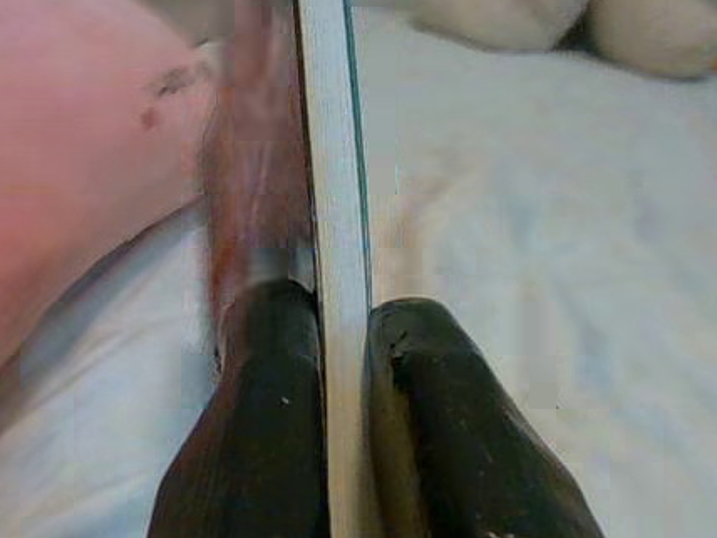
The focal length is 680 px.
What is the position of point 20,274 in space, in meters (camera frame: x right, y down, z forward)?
(-0.136, 0.002, 0.262)

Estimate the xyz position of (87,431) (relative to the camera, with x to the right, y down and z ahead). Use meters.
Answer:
(-0.120, 0.072, 0.290)

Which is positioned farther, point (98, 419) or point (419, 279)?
point (419, 279)

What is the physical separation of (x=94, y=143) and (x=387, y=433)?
11.03 inches

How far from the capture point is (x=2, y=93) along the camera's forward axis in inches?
11.02

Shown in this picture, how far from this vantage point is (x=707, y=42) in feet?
3.506

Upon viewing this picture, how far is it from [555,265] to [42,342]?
0.358 meters

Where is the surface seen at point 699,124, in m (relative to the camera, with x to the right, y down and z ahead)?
(0.426, -0.181, 0.903)

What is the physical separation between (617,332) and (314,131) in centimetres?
40.8

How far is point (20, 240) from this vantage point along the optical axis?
0.863 feet

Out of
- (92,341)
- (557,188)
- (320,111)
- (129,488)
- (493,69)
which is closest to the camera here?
(320,111)

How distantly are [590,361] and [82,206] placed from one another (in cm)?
30.3

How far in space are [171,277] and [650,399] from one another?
0.935 feet

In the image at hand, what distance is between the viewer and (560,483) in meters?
0.066

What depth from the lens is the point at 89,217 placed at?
0.306 m

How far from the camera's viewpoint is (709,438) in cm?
38.7

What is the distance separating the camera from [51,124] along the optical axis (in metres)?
0.292

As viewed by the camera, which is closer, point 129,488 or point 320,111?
point 320,111

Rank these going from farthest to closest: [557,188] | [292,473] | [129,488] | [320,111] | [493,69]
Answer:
1. [493,69]
2. [557,188]
3. [129,488]
4. [320,111]
5. [292,473]

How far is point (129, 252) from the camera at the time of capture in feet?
1.315

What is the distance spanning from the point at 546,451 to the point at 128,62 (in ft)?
1.140

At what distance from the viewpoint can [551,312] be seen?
0.459m

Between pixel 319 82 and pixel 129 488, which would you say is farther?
pixel 129 488
